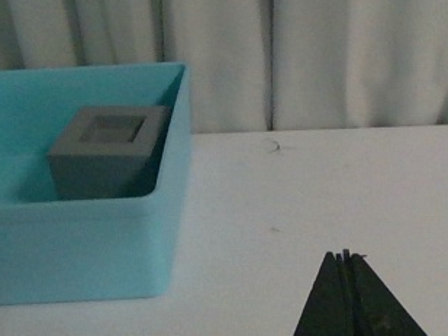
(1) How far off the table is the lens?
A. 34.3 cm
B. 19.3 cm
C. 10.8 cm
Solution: A
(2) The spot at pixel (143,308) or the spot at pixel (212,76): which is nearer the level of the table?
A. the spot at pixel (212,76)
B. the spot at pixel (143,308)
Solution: B
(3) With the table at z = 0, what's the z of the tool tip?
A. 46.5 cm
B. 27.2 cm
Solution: B
